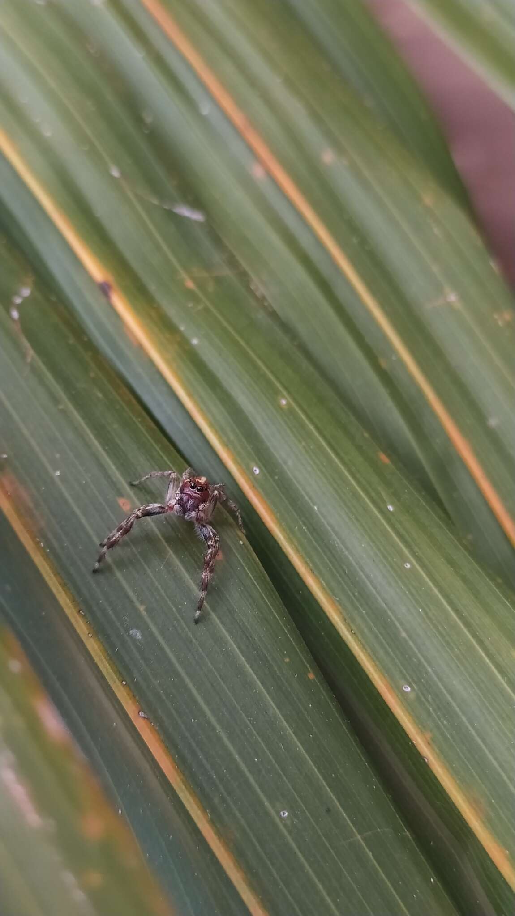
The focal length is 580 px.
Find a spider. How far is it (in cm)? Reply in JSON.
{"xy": [188, 507], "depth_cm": 6.1}
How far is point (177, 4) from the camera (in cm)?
7.4
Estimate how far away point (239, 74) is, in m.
0.075
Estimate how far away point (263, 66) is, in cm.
7.7
